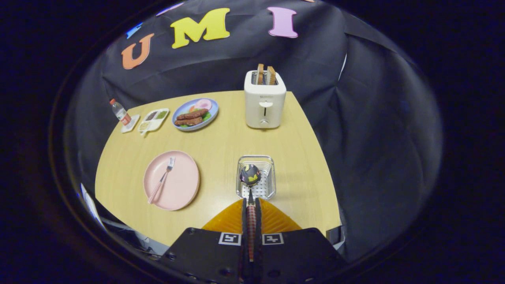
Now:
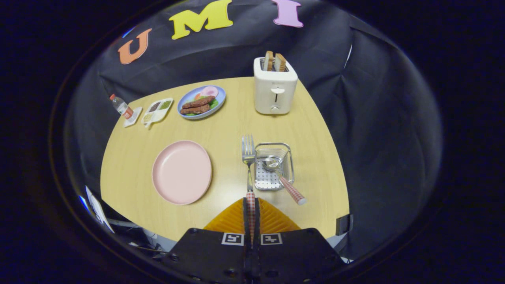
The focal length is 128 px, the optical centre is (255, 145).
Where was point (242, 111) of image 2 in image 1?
[233, 124]
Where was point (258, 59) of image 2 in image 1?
[250, 73]
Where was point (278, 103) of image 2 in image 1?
[267, 117]
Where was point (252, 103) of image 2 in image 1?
[243, 117]
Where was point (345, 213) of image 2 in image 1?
[335, 225]
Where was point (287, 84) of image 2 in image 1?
[275, 98]
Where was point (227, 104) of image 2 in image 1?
[219, 117]
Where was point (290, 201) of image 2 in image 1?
hidden
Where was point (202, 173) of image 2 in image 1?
[191, 182]
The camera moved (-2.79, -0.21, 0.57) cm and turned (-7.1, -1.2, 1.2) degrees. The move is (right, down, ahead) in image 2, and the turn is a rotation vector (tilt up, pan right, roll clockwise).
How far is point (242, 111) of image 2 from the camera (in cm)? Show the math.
Match in image 1: (233, 124)
Lens distortion: too large to triangulate
Estimated depth: about 45.4 cm
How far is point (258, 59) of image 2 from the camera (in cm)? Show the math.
Match in image 1: (250, 73)
Lens distortion: too large to triangulate
Estimated depth: about 37.0 cm
